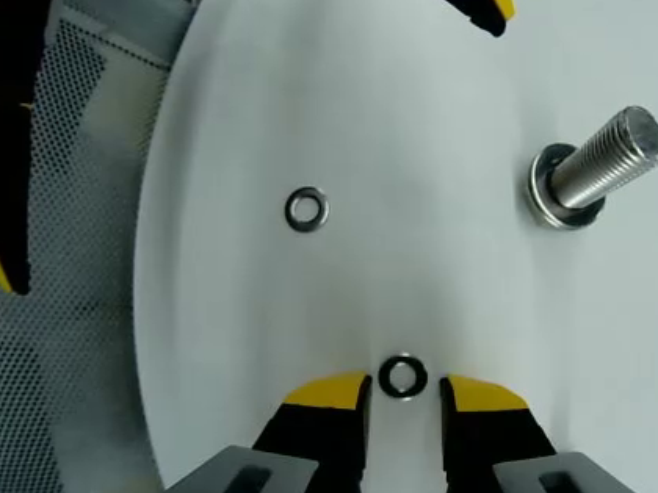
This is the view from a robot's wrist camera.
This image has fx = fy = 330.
### camera to pixel (451, 129) distance pls
(in inches)
Roughly 5.2 inches.

### Let me know the depth of pixel (578, 46). (in inches)
It's about 4.9 inches away.

### I want the one farther from the camera, pixel (323, 14) or pixel (389, 385).
Probably pixel (323, 14).

### How far away from the viewer does pixel (541, 57) sit (inches)?
Looks like 5.0 inches.

### Is the separation between pixel (314, 11) and the camera under 10 inches?
Yes

### Estimate the camera's range to pixel (643, 437). (in inches)
I'd say 3.5 inches.

